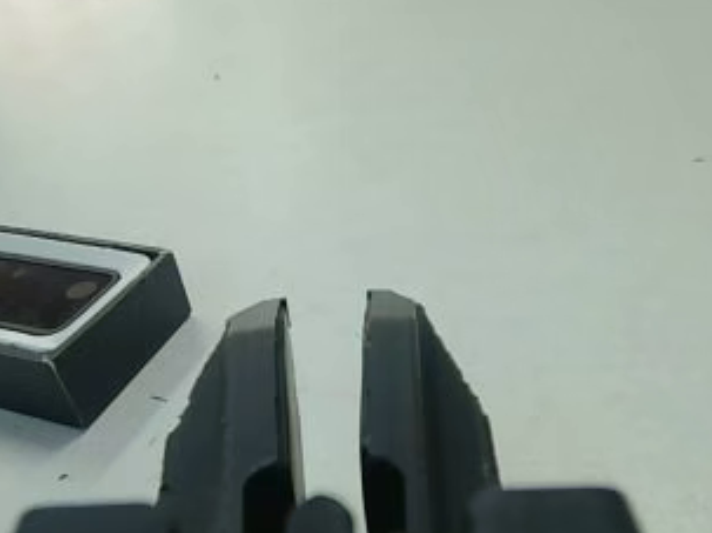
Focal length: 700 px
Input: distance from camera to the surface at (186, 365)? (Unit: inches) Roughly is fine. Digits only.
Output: 7
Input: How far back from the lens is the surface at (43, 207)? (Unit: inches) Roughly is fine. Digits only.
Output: 11
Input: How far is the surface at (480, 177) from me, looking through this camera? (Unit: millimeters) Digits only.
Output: 249
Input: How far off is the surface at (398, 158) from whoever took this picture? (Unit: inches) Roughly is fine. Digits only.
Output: 11
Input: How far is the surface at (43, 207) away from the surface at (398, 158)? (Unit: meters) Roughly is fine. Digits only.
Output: 0.14
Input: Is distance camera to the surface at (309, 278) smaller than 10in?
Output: Yes
